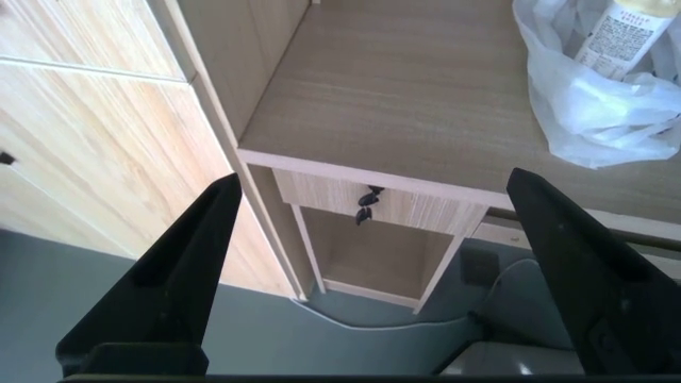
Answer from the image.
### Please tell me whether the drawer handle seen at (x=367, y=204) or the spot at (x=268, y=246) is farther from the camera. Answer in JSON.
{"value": "spot at (x=268, y=246)"}

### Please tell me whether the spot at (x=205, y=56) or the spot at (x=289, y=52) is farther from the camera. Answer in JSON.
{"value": "spot at (x=289, y=52)"}

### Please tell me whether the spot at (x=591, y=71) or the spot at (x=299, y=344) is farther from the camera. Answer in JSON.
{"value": "spot at (x=299, y=344)"}

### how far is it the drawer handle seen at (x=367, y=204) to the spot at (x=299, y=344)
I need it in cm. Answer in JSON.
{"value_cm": 64.2}

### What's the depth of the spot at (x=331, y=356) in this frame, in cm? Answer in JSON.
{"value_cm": 90.6}

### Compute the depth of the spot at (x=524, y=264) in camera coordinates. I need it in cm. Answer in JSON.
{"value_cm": 101.4}

